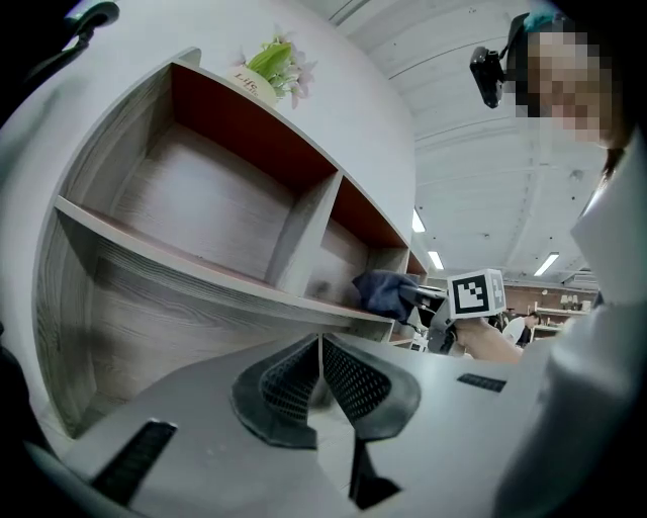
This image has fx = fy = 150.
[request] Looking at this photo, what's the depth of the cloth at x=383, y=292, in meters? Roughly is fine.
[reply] 0.33
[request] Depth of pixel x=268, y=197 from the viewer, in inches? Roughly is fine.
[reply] 11
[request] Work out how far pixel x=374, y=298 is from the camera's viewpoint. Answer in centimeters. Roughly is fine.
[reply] 33
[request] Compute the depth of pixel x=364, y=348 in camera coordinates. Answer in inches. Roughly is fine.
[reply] 3
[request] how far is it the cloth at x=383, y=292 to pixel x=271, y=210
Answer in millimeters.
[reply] 301
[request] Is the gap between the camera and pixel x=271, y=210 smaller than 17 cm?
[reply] nope
